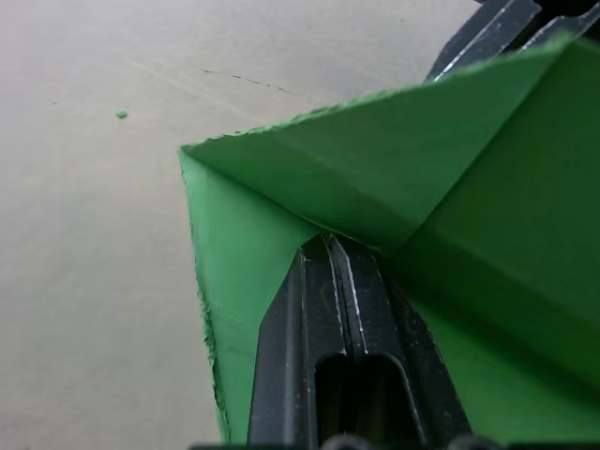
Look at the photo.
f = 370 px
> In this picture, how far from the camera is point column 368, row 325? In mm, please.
Roughly 60 mm.
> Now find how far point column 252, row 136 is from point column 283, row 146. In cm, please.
Roughly 1.4 cm.
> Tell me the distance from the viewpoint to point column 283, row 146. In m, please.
Roughly 0.082 m.
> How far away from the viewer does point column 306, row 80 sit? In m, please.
Roughly 0.141 m.
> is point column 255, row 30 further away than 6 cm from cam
Yes.
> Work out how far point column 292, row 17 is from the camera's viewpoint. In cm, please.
Roughly 15.9 cm.
